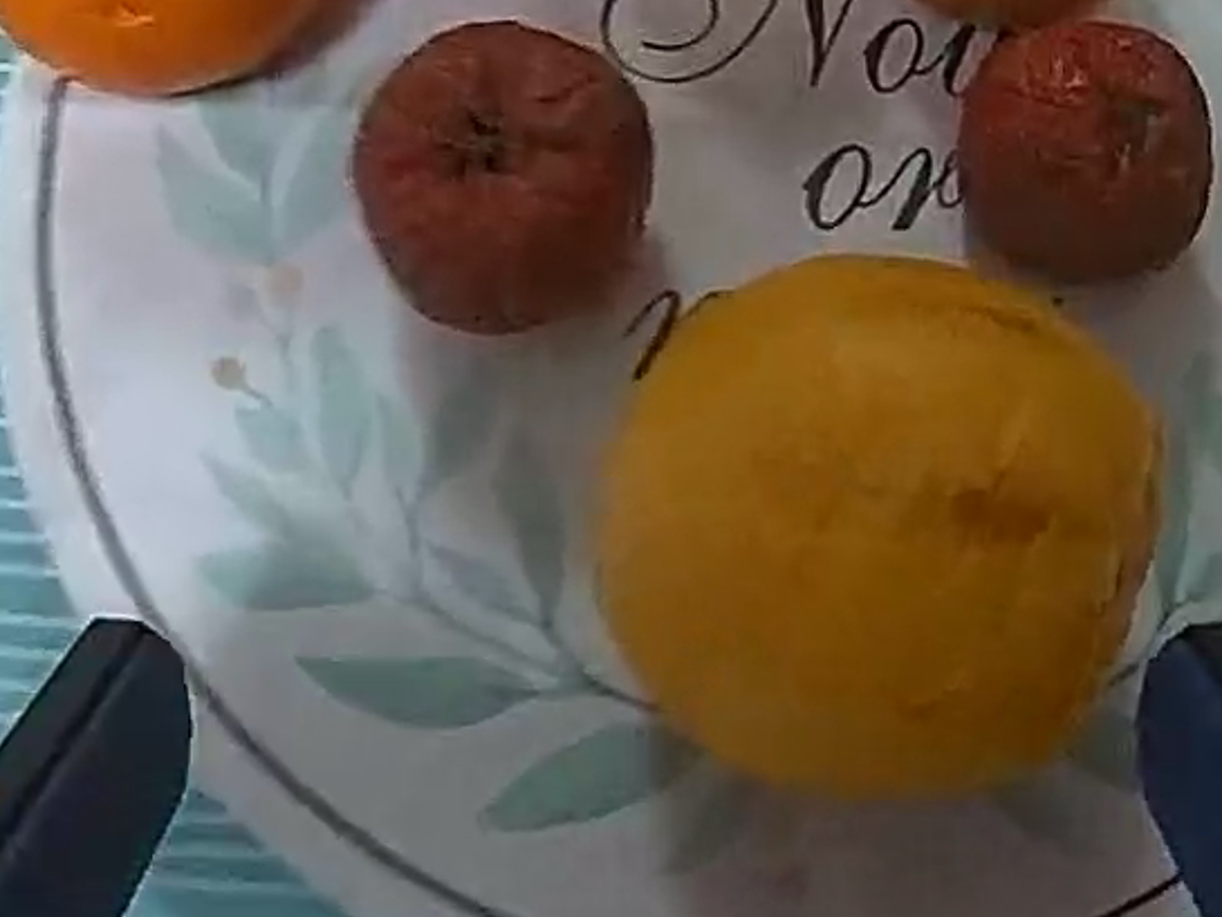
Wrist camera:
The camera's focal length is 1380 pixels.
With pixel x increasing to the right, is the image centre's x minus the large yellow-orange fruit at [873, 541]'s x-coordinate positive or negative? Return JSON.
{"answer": "negative"}
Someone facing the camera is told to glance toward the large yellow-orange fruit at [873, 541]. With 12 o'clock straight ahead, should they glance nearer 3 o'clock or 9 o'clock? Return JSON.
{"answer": "9 o'clock"}
